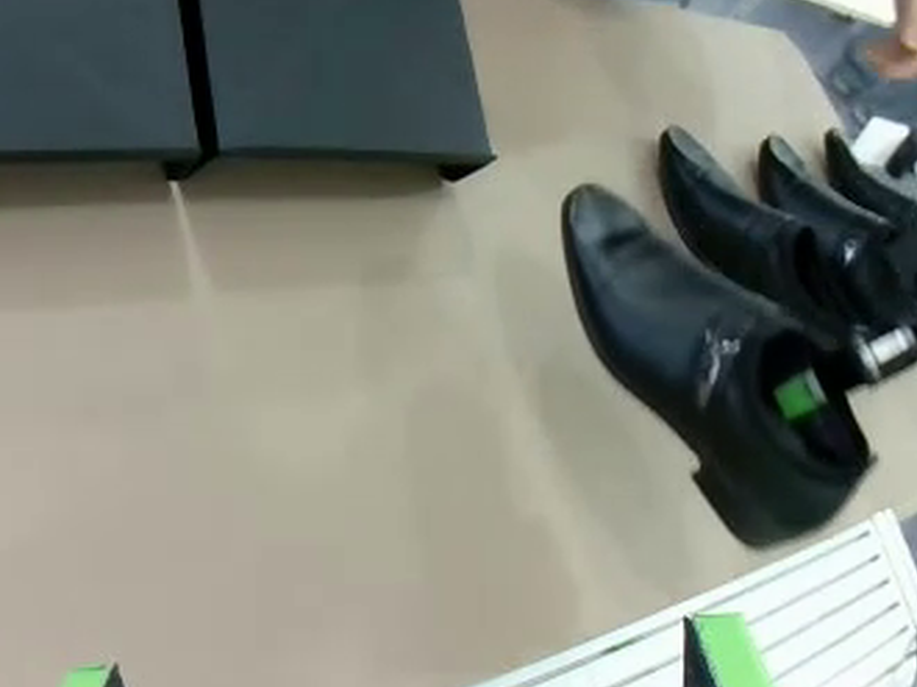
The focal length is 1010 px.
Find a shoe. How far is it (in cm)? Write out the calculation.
Pixel: (696, 346)
Edges: (642, 400), (770, 303)
Size in the image = √((770 − 642)² + (400 − 303)²) = 161 px
True size ≈ 10.0 cm
Distance from the camera = focal length × true size ÷ size in the image = 1010 × 10.0 ÷ 161 = 62.7 cm
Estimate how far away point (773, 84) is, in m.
1.108
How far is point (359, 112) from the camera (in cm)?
65.0
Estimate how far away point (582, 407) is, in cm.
73.1
